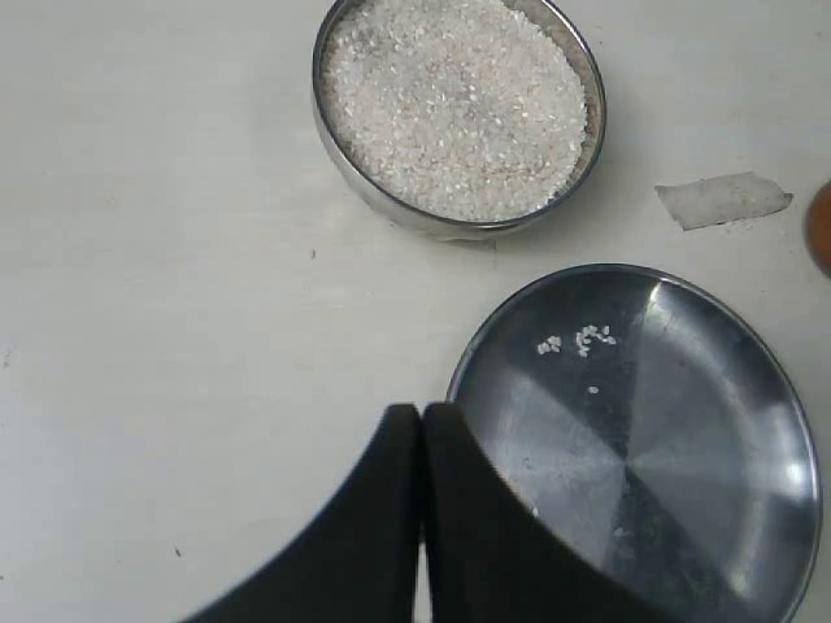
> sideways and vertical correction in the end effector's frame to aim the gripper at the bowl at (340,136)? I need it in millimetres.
Left: 33 millimetres; up: 34 millimetres.
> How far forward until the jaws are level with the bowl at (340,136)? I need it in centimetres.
17.7 centimetres.
